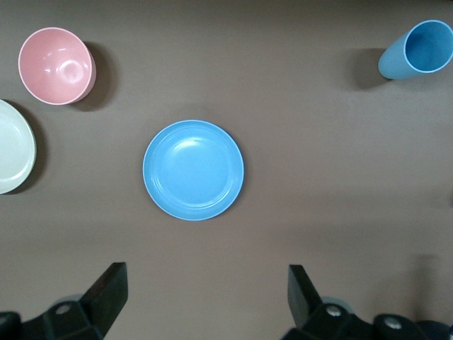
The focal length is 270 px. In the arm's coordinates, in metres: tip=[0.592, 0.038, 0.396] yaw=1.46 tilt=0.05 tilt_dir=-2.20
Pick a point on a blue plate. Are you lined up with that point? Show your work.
Blue plate: pixel (192, 162)
Where the gripper would land: (229, 183)
Error right in the image ≈ -0.074 m
Error up in the image ≈ 0.042 m
Image right, in the arm's axes = (cos(yaw), sin(yaw)) = (cos(1.46), sin(1.46)) = (0.111, 0.994)
Image up, in the arm's axes = (-sin(yaw), cos(yaw)) = (-0.994, 0.111)
Move = error right · image right + error up · image up = -0.074 · (0.111, 0.994) + 0.042 · (-0.994, 0.111) = (-0.050, -0.069) m
Goal = tip + move = (0.592, 0.038) + (-0.050, -0.069) = (0.542, -0.031) m
Distance to move = √((-0.050)² + (-0.069)²) = 0.085 m
Lined up (within 0.02 m)? 0.085 ≥ 0.02, so no
